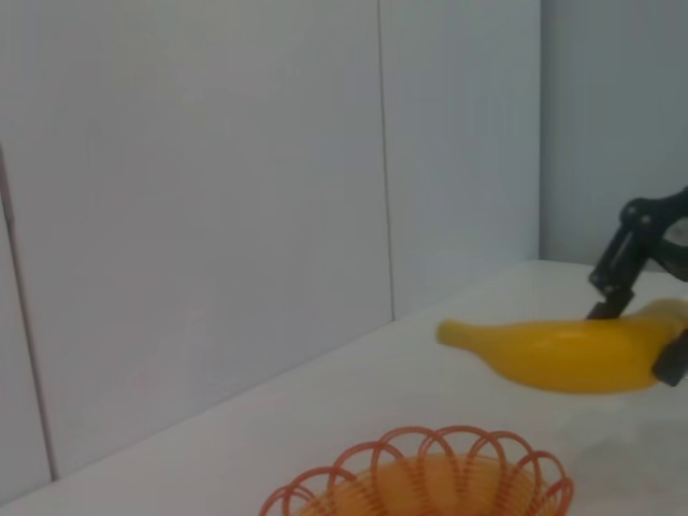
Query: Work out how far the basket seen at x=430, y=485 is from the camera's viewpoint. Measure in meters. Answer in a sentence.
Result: The z-distance from the camera to the basket seen at x=430, y=485 is 0.39 m.
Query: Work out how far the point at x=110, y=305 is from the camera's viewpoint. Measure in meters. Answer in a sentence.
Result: The z-distance from the camera to the point at x=110, y=305 is 0.47 m.
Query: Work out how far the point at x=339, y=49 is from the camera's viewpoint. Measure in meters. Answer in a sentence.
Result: The z-distance from the camera to the point at x=339, y=49 is 0.61 m.
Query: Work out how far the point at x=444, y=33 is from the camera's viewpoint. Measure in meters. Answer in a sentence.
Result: The z-distance from the camera to the point at x=444, y=33 is 0.73 m.
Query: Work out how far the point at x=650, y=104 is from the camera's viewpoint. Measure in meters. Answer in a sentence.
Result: The z-distance from the camera to the point at x=650, y=104 is 0.84 m.
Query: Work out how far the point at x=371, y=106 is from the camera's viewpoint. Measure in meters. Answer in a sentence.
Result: The z-distance from the camera to the point at x=371, y=106 is 0.66 m.
